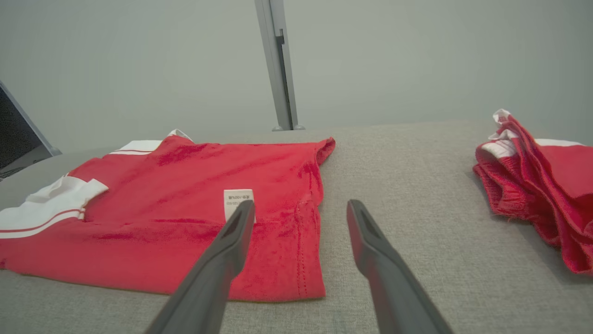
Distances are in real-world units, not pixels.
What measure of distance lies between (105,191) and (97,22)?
667mm

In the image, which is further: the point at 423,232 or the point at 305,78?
the point at 305,78

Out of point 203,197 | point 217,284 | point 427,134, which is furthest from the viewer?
point 427,134

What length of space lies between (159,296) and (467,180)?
31.8 cm

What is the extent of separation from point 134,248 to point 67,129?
3.368 feet

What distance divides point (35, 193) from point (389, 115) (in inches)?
30.65

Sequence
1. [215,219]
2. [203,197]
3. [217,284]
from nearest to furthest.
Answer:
1. [217,284]
2. [215,219]
3. [203,197]

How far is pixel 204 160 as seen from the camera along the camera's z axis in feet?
1.114

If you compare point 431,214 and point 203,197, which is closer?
point 431,214

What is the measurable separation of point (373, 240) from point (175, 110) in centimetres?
85.5

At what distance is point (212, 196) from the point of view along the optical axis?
261 millimetres

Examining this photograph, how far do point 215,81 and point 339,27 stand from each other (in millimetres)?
386

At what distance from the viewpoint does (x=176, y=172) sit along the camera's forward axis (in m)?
0.318

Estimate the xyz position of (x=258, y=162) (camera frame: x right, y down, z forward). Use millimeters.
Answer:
(-50, -30, 308)

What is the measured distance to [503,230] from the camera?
19.0 cm

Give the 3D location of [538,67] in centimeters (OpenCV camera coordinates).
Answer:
(63.1, -30.2, 55.2)

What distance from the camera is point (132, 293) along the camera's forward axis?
7.30 inches

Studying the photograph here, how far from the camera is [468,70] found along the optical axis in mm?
584

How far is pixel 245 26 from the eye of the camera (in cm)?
60.1

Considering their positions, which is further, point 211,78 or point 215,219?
point 211,78

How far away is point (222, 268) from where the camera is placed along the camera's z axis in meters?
0.071

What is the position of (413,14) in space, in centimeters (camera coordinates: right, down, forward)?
(28.5, -40.6, 53.2)

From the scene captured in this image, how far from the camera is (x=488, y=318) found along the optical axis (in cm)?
14.2
